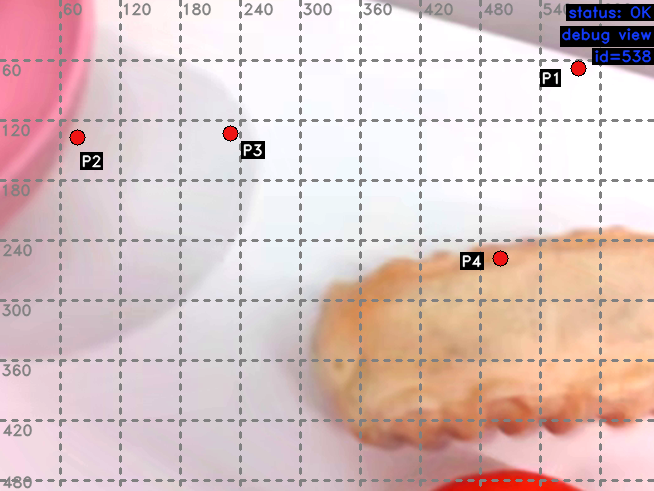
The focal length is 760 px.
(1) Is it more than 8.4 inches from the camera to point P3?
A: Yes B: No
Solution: A: Yes
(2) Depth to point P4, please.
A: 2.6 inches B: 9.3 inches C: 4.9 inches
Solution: B: 9.3 inches
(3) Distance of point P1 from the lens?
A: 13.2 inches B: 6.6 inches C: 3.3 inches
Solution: A: 13.2 inches
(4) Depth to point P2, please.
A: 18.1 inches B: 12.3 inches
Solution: B: 12.3 inches
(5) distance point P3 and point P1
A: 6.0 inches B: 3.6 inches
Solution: A: 6.0 inches
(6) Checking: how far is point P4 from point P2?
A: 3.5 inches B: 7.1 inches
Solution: B: 7.1 inches
